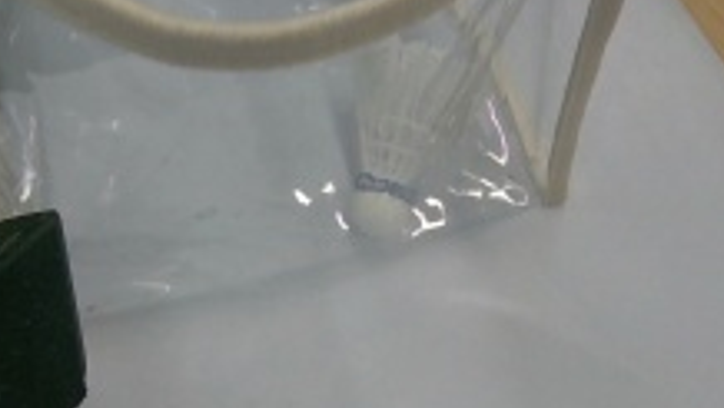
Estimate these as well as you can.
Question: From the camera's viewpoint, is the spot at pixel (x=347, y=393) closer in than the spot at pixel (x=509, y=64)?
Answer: Yes.

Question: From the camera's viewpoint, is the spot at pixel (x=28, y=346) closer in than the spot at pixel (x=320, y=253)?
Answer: Yes.

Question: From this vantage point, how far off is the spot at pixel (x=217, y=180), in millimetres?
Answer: 337

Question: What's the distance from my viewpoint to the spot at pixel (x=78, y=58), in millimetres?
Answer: 374

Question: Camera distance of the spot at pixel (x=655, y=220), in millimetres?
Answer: 330

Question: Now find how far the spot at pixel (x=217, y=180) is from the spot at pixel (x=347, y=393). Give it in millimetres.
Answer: 116

